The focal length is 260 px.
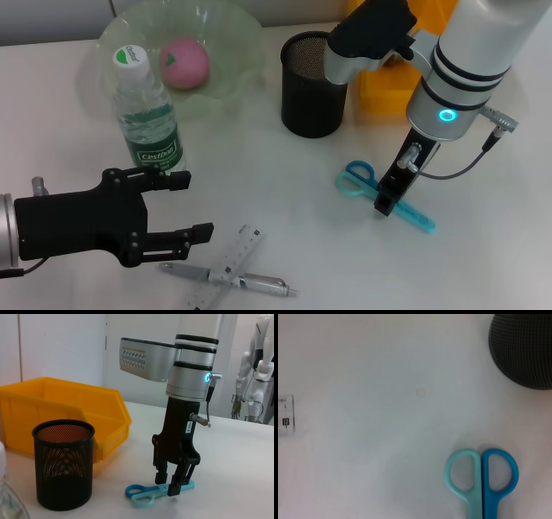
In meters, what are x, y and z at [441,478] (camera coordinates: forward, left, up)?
(0.191, -0.017, -0.045)

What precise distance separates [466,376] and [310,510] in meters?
0.15

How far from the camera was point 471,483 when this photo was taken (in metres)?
0.19

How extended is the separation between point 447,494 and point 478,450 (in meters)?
0.04

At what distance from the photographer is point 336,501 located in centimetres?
19.1

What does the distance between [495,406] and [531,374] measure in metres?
0.03

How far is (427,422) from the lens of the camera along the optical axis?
0.641 feet

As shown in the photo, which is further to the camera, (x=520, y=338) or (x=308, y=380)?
(x=308, y=380)

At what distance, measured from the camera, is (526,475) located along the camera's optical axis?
0.622 feet

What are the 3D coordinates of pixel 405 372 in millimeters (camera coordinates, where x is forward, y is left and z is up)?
(200, 9, 34)

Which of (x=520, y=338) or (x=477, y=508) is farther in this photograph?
(x=477, y=508)

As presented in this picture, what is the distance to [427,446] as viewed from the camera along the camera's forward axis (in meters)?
0.19

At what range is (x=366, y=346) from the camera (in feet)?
0.66

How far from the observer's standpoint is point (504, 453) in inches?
7.39

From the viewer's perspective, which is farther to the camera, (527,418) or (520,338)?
(527,418)

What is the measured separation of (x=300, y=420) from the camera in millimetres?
198

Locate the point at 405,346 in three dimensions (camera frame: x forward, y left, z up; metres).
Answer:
(0.202, 0.009, 0.055)

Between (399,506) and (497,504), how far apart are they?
0.07 meters

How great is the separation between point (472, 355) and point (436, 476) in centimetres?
9.6

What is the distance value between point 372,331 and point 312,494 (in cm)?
13.2

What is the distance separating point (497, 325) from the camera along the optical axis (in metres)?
0.18
